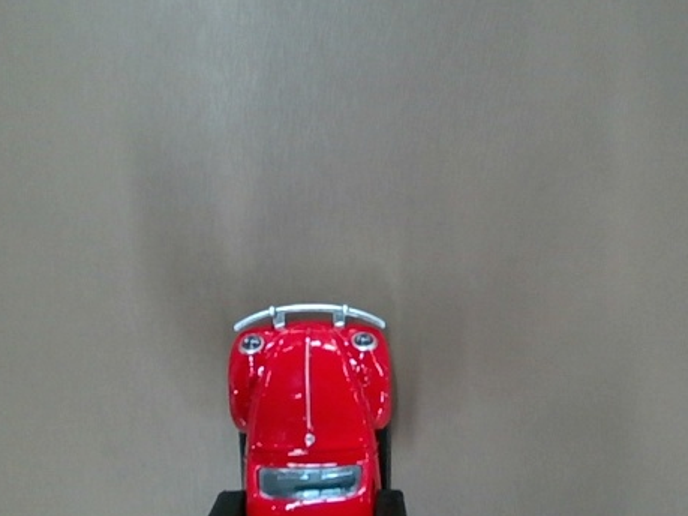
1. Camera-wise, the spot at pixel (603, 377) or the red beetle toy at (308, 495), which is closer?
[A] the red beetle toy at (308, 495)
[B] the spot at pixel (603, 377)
[A] the red beetle toy at (308, 495)
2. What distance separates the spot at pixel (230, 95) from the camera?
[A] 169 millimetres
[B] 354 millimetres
[A] 169 millimetres
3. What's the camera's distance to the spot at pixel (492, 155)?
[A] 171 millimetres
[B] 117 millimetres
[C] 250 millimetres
[A] 171 millimetres
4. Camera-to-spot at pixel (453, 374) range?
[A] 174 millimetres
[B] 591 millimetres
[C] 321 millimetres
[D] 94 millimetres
[A] 174 millimetres
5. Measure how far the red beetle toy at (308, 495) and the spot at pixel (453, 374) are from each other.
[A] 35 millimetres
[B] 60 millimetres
[B] 60 millimetres
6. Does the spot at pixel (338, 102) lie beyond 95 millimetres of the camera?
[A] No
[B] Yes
[B] Yes
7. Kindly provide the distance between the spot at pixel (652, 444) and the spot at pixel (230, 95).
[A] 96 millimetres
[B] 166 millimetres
[B] 166 millimetres
